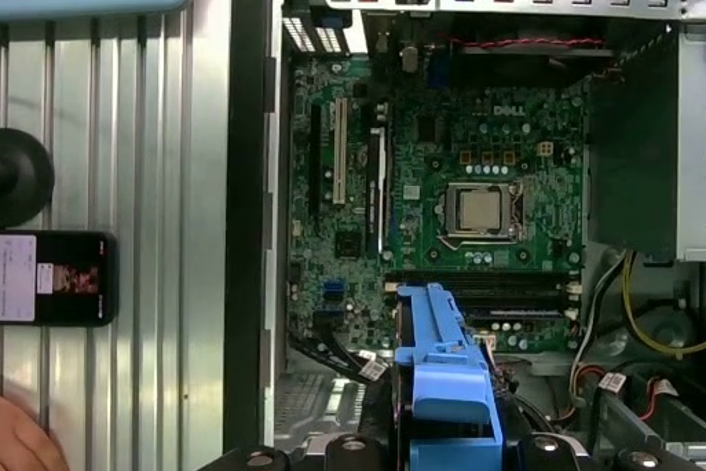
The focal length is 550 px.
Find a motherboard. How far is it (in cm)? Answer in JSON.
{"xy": [425, 182], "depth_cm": 45.4}
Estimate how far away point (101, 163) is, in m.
0.466
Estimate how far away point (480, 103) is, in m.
0.456
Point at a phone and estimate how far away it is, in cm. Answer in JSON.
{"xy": [35, 278], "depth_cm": 45.1}
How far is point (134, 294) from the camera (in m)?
0.465
